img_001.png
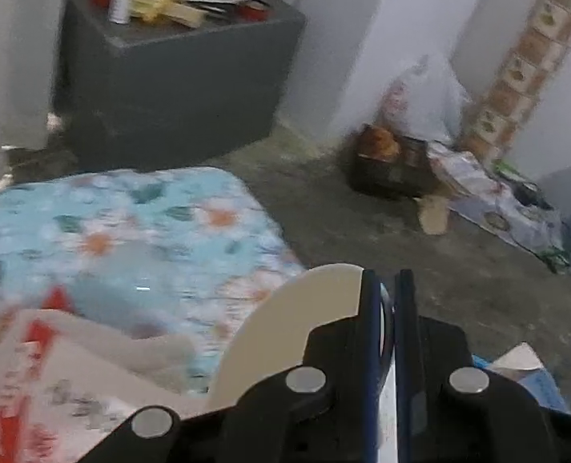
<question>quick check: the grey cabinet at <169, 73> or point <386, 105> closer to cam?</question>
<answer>The closer one is the grey cabinet at <169, 73>.</answer>
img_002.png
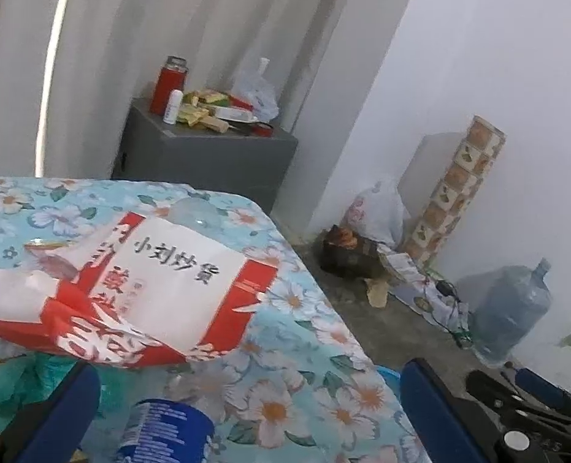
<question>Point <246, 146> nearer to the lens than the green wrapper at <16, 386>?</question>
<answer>no</answer>
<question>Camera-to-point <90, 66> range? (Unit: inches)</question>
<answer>It's 35.2 inches away.</answer>
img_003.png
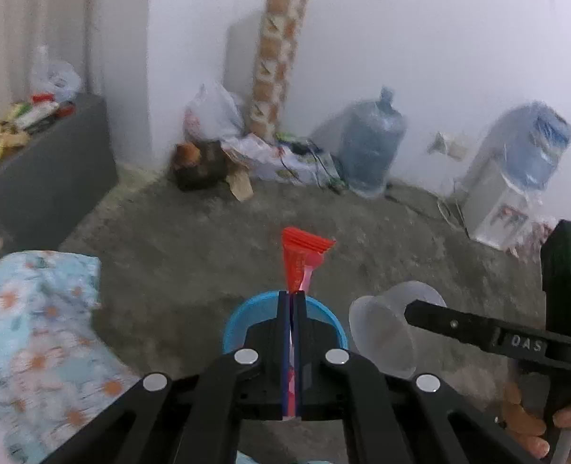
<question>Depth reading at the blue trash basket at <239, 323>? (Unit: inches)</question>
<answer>The depth is 23.0 inches.</answer>
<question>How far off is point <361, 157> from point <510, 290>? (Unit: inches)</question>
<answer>Just about 36.9 inches.</answer>
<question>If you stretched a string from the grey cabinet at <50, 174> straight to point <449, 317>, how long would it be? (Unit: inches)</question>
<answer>Around 39.9 inches, point to point.</answer>
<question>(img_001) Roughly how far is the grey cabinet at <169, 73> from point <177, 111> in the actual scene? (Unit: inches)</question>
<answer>Somewhere around 4.6 inches.</answer>
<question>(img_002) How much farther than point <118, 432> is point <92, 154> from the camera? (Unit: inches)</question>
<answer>My estimate is 33.5 inches.</answer>
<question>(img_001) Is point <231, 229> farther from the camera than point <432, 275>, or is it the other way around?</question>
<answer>I'd go with point <432, 275>.</answer>
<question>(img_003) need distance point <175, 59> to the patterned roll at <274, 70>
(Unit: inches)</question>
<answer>Looks like 16.0 inches.</answer>
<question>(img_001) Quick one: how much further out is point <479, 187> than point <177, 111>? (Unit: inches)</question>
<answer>11.4 inches, approximately.</answer>
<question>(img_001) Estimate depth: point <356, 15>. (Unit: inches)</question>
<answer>Somewhere near 47.3 inches.</answer>
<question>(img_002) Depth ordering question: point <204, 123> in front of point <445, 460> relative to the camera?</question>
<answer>no</answer>
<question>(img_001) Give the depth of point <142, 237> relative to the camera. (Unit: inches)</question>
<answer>I'd say 17.9 inches.</answer>
